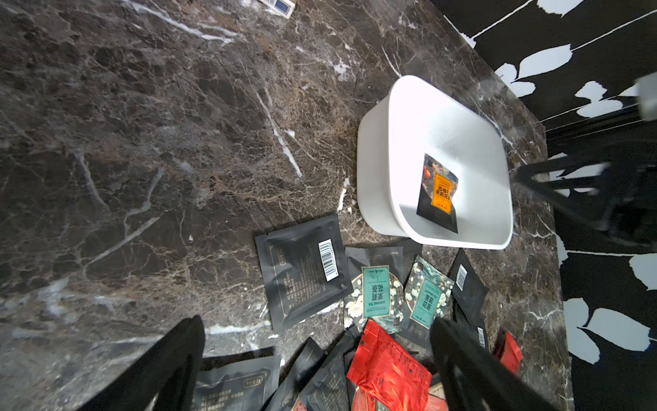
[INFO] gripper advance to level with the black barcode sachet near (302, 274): 9.6 cm
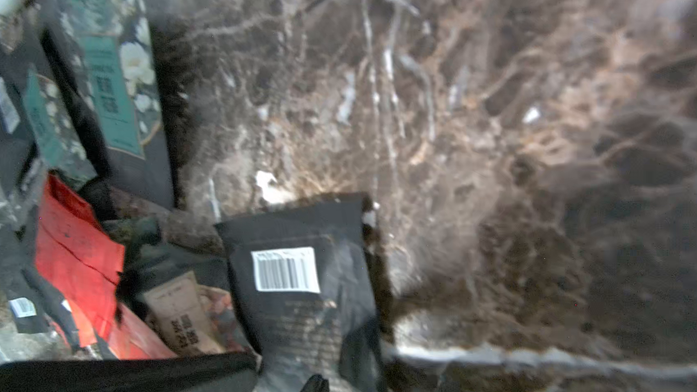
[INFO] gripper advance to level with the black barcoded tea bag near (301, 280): 3.0 cm
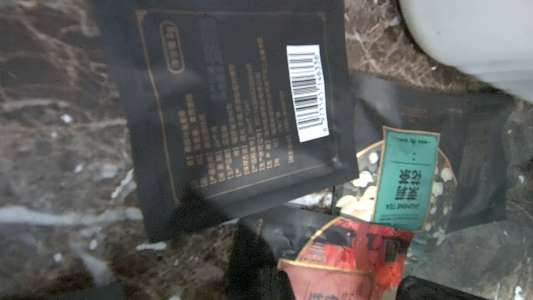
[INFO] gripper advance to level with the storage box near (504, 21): 2.7 cm
